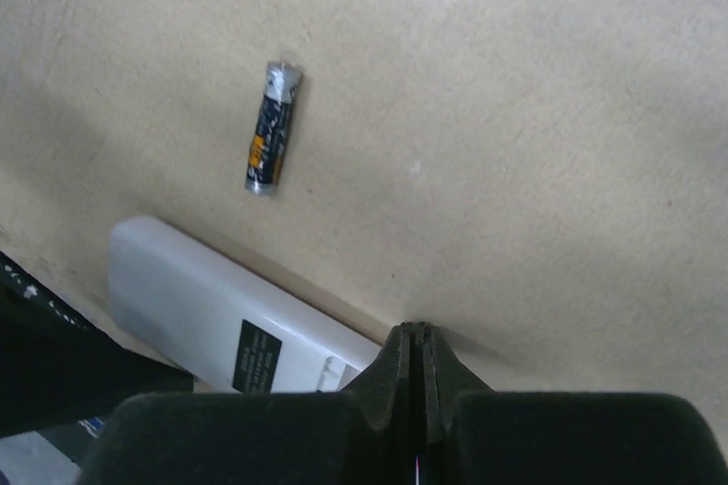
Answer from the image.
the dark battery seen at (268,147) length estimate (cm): 4
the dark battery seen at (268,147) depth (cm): 14
